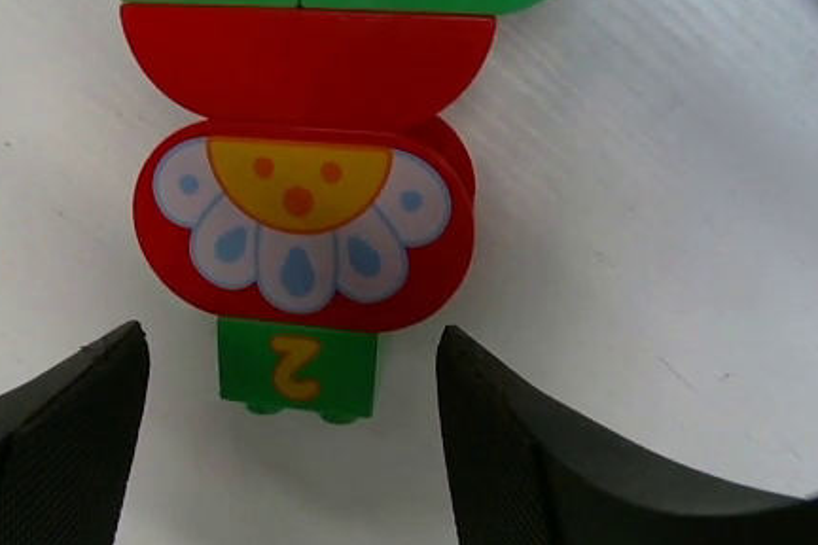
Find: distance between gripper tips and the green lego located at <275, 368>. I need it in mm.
6 millimetres
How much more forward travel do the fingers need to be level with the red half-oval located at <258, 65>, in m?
0.023 metres
